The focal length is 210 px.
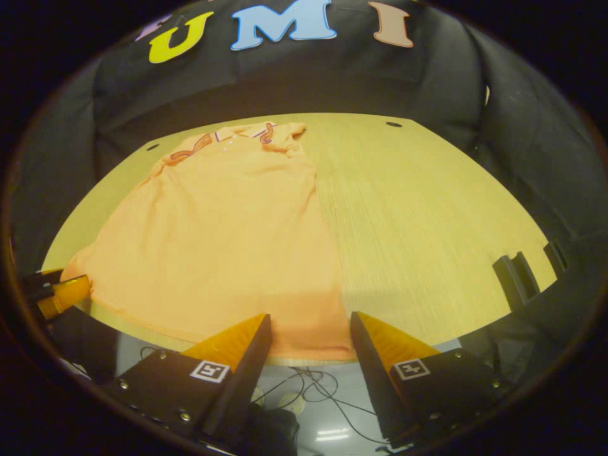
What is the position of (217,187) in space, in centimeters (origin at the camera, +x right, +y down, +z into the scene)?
(-13.4, -7.2, 28.8)

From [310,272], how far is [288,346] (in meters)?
0.080

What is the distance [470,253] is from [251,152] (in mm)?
414

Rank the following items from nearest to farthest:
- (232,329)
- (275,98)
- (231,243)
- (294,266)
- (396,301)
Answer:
(232,329) < (396,301) < (294,266) < (231,243) < (275,98)

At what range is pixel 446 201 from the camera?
0.253 m

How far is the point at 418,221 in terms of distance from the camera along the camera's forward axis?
225 mm

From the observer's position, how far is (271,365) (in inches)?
4.84

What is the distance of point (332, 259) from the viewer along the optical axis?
19.3 cm

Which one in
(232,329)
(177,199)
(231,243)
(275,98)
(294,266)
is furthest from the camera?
(275,98)

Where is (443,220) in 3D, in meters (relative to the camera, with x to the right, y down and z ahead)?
(0.186, -0.013, 0.225)

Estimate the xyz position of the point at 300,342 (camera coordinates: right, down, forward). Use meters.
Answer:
(-0.003, 0.103, 0.137)

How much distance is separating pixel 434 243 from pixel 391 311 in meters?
0.110

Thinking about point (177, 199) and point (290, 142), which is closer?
point (177, 199)

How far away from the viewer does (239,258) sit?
7.74 inches

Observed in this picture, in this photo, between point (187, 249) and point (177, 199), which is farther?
point (177, 199)

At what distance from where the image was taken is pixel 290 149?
359mm

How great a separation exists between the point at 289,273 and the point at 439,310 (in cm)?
15.1

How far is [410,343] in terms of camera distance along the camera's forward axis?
85 millimetres

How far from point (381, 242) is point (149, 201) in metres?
0.363

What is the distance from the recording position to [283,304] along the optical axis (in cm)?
16.1

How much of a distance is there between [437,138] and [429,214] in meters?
0.449

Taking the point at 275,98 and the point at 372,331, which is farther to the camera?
the point at 275,98

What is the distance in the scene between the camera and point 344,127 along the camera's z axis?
49.3cm
